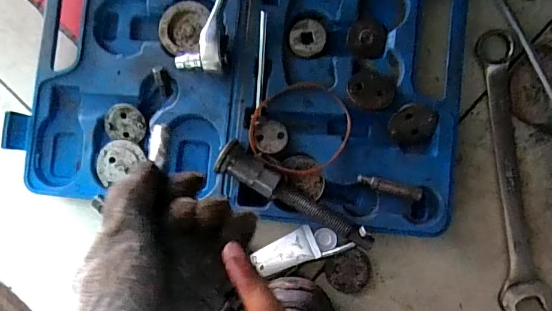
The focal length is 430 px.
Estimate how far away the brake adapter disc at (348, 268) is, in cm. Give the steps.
Edges: (324, 270), (372, 270)
Actual size ~ 4.4 cm
Size in pixels = 372 - 324 = 48 px
Depth = focal length * actual size / size in pixels = 430 * 4.4 / 48 = 39.4 cm
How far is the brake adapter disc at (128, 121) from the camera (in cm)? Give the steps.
Edges: (104, 124), (146, 124)
Actual size ~ 4.1 cm
Size in pixels = 146 - 104 = 42 px
Depth = focal length * actual size / size in pixels = 430 * 4.1 / 42 = 42.0 cm
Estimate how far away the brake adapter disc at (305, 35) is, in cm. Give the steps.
Edges: (307, 18), (307, 57)
Actual size ~ 3.6 cm
Size in pixels = 57 - 18 = 39 px
Depth = focal length * actual size / size in pixels = 430 * 3.6 / 39 = 39.7 cm
